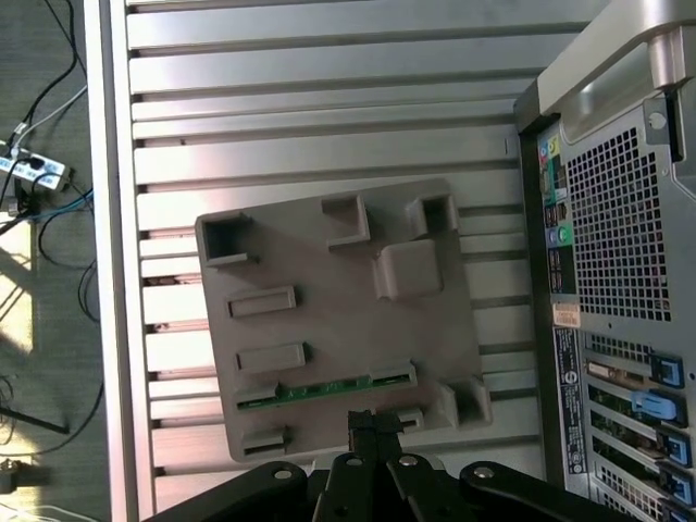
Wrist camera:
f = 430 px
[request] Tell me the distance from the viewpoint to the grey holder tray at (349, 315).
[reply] 358 mm
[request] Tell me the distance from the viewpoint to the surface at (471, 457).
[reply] 363 mm
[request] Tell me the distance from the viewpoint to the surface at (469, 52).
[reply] 376 mm
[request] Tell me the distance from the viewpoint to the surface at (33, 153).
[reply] 1181 mm
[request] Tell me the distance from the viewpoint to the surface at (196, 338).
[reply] 362 mm
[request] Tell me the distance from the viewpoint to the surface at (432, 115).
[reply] 373 mm
